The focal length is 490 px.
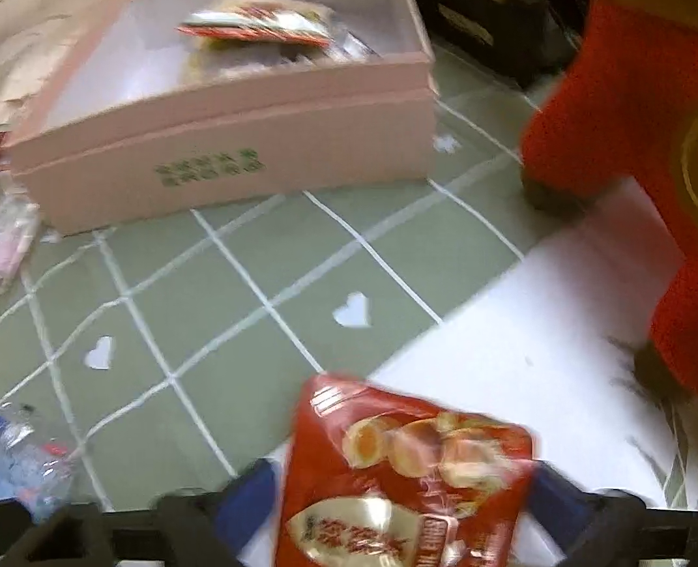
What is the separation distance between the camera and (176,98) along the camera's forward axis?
0.176 meters

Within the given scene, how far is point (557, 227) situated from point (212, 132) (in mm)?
154

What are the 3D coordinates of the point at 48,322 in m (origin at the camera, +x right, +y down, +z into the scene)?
(-0.145, 0.013, 0.201)

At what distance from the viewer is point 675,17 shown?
0.116 m

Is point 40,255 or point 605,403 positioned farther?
point 40,255

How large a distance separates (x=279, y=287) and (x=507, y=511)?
4.84 inches

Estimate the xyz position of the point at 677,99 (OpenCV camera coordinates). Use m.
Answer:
(0.106, -0.066, 0.127)

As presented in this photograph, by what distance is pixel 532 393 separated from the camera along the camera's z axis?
0.161 meters

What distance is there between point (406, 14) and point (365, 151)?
0.270ft

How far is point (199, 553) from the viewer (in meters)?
0.065

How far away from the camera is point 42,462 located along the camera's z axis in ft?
0.534

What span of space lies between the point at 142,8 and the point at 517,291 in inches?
13.15

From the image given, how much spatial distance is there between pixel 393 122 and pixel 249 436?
0.135 meters

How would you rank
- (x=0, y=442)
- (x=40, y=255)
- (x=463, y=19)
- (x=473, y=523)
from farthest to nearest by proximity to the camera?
(x=463, y=19) → (x=40, y=255) → (x=0, y=442) → (x=473, y=523)

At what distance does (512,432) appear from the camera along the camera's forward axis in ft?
0.411

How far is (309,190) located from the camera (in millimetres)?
224

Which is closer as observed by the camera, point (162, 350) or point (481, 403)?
point (481, 403)

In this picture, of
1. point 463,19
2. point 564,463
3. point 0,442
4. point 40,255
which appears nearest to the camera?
point 564,463

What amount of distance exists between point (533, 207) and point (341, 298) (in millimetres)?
97

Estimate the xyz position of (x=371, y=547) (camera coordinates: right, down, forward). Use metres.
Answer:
(0.005, 0.068, 0.112)

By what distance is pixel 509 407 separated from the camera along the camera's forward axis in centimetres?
15.9

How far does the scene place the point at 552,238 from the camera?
0.198 metres
